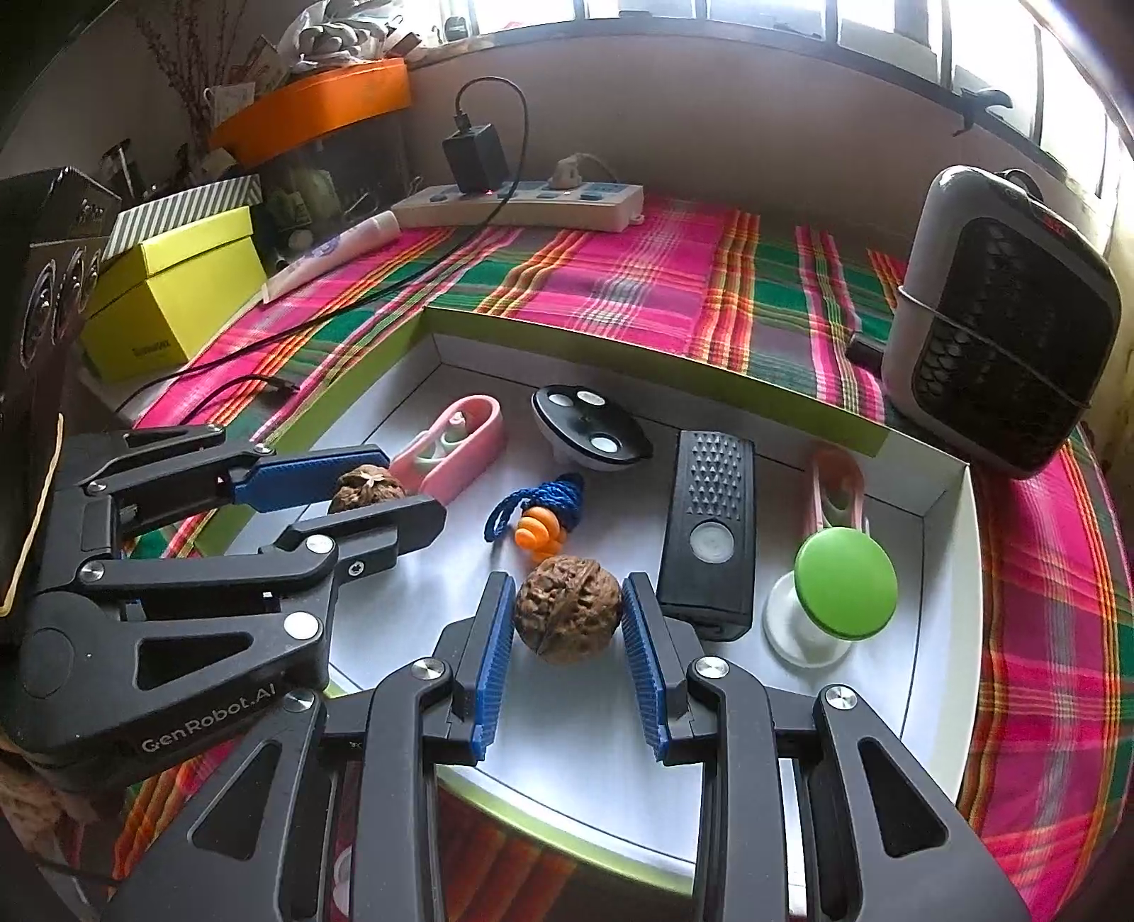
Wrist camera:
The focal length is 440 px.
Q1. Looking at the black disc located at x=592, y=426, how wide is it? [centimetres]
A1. Close to 4.3cm.

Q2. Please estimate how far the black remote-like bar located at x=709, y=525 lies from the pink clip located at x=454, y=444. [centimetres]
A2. 9.3cm

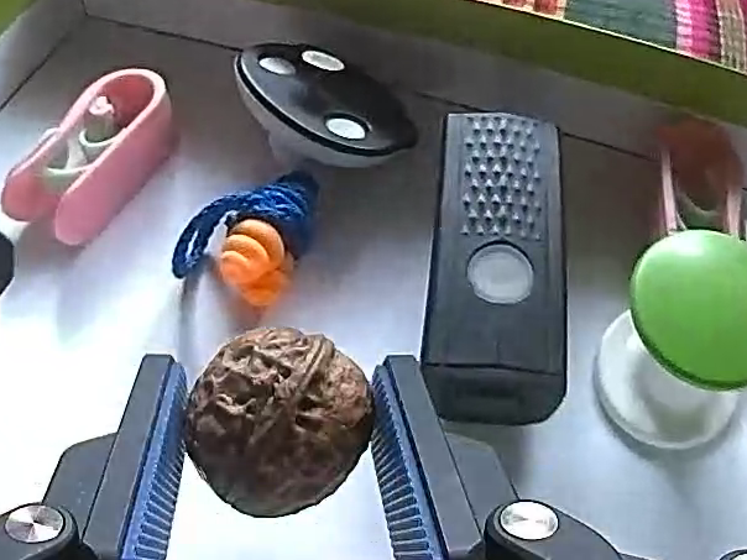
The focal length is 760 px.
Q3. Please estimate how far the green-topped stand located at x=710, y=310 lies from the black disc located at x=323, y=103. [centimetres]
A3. 9.6cm

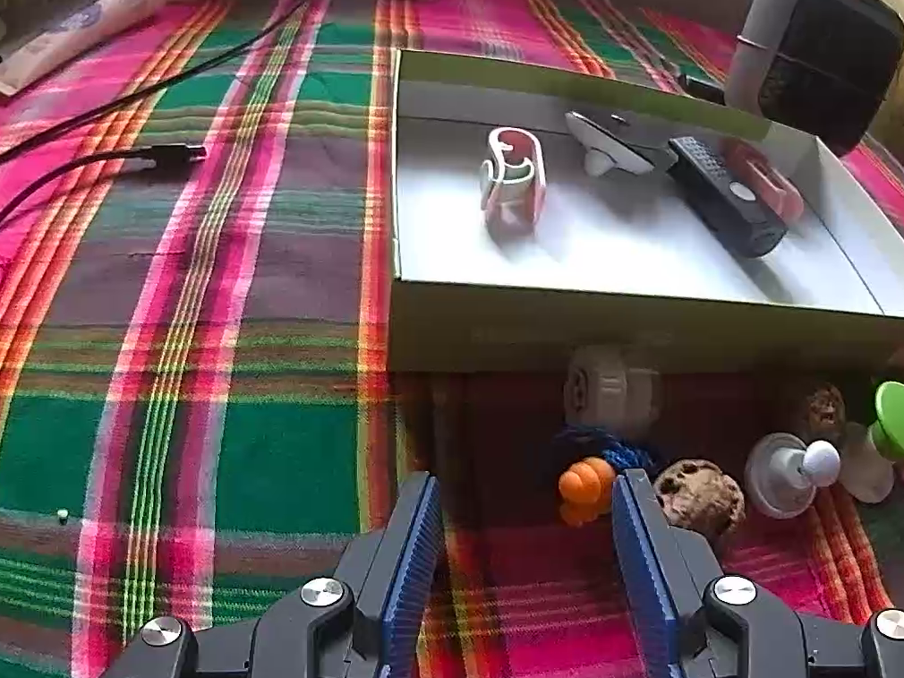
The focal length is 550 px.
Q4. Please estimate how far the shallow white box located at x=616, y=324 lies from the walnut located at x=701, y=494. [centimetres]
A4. 5.2cm

